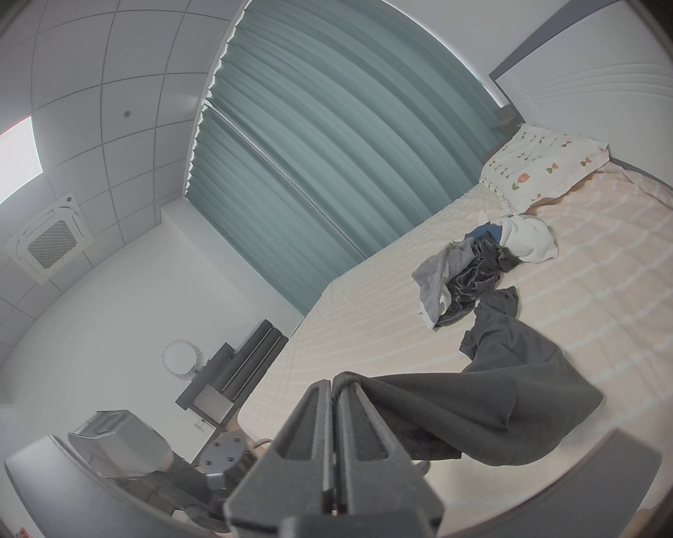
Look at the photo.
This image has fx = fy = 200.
the depth at the spot at 456,172 (metres)?
Answer: 1.34 meters
how far is it the spot at 385,100 to the spot at 454,335
[metres]
Answer: 1.60 meters
From the camera's viewpoint, is the spot at 454,335 closer in than the spot at 362,349?
Answer: yes
Estimate the distance from the camera to the spot at 244,391. [metres]
Answer: 2.25 meters
Has the spot at 293,234 got more than 5 meters of space between it and the camera?
Answer: no
